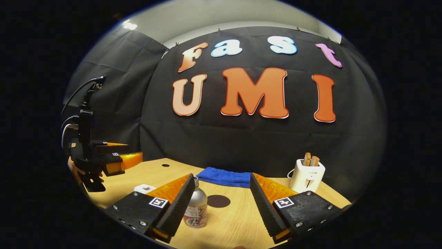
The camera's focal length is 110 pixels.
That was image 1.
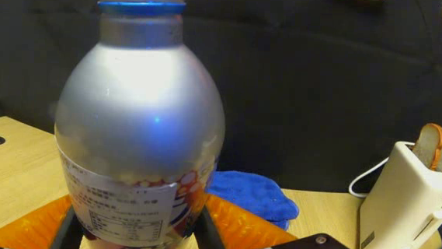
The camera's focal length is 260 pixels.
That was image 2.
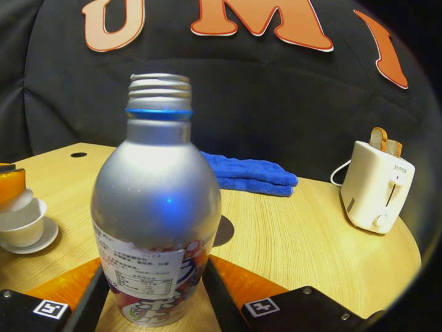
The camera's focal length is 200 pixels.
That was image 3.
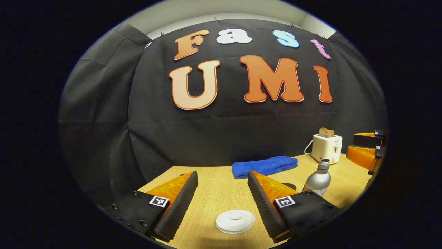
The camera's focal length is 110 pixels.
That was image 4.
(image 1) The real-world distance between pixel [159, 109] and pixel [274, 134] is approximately 31.5 inches.
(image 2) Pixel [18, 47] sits 14.3 inches from the camera.
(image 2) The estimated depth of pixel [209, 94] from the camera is 3.4 inches.
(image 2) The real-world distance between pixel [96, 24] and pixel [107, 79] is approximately 14.5 inches.
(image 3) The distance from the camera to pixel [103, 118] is 20.0 inches.
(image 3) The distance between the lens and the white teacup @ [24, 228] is 4.6 inches.
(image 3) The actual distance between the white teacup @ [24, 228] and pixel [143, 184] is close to 7.3 inches.
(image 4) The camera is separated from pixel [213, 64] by 21.5 inches.
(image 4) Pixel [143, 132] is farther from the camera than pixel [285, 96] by 3.2 inches.
